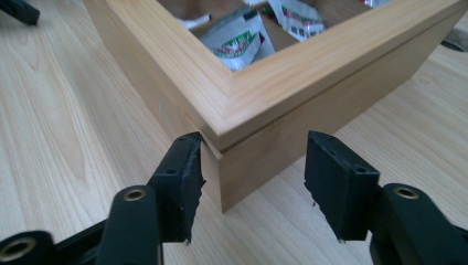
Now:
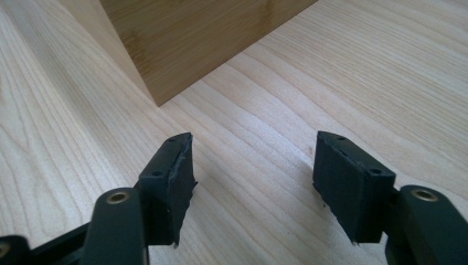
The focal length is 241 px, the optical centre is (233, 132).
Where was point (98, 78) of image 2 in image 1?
hidden
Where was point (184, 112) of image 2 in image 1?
[245, 221]
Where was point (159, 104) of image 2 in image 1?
[224, 211]
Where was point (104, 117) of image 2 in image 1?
hidden
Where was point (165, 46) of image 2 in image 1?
[244, 180]
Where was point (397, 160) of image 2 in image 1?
out of view
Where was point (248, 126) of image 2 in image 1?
[299, 244]
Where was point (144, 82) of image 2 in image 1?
[221, 203]
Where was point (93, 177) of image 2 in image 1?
out of view
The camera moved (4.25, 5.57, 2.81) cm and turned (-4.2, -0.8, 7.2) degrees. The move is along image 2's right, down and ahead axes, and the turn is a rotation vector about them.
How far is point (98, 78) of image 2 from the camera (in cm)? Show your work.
In image 1: hidden, so can't triangulate
Depth by eye ≈ 14.7 cm
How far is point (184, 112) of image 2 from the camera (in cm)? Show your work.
In image 1: (245, 221)
Lens distortion: small
Corrected for the turn = (245, 221) rotated by (4.2, 0.8, -7.2) degrees = (258, 199)
Parallax in y = 199 - 112 = 87 px
Pixels from centre = 199 - 132 = 67 px
Depth = (focal length · move down - pixels from centre · move ahead) / parallax = (241 · 5.57 - 67 · 2.81) / 87 = (1342.37 - 188.27) / 87 = 1154.1 / 87 = 13.3 cm
